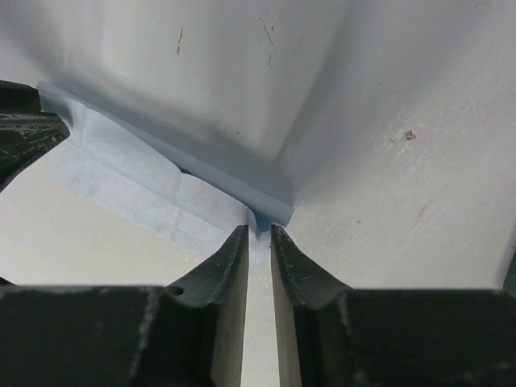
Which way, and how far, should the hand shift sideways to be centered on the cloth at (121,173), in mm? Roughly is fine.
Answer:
Left by 74 mm.
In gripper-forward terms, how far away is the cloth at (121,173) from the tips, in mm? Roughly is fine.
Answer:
34 mm.
